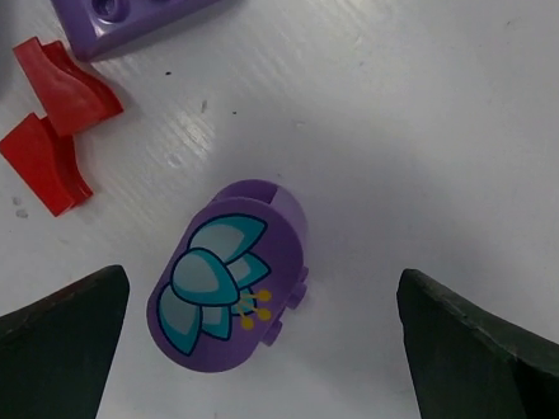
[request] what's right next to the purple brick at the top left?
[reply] two red pieces
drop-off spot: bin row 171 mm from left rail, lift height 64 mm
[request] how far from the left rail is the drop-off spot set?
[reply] 171 mm
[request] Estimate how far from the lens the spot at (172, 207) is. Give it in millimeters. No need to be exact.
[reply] 184 millimeters.
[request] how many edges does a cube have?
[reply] 12
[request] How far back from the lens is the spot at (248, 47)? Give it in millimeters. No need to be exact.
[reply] 167 millimeters.
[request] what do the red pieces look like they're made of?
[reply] They look like hard, shiny plastic.
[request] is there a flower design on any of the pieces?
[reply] yes
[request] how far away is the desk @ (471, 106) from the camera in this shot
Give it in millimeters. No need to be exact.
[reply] 165 millimeters.
